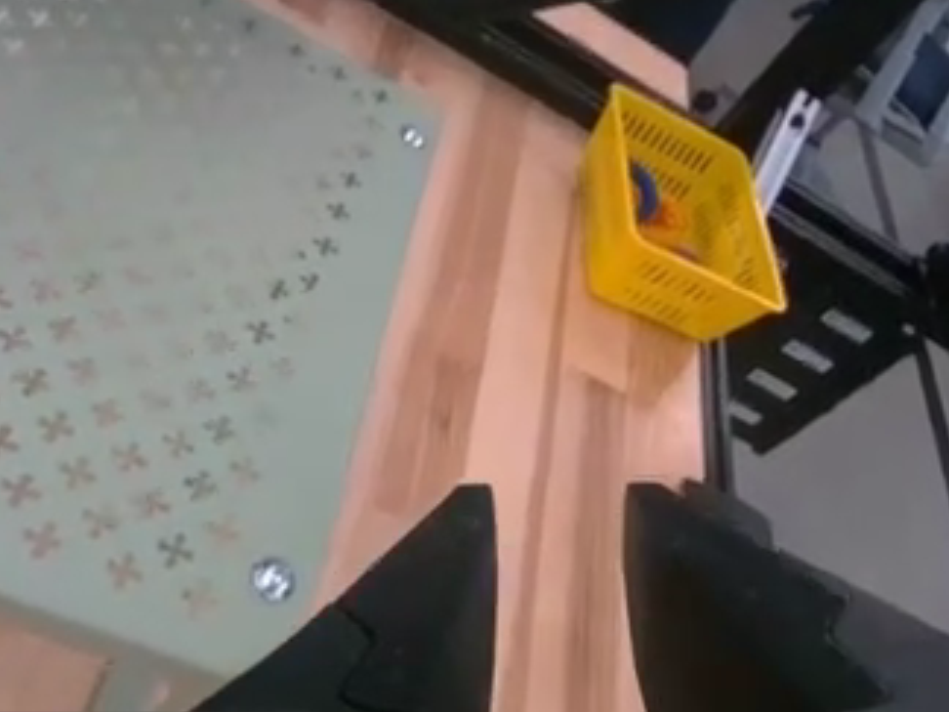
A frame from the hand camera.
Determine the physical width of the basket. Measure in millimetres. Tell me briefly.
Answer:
Probably around 131 millimeters.
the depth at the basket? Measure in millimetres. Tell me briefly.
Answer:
It's about 549 millimeters away.
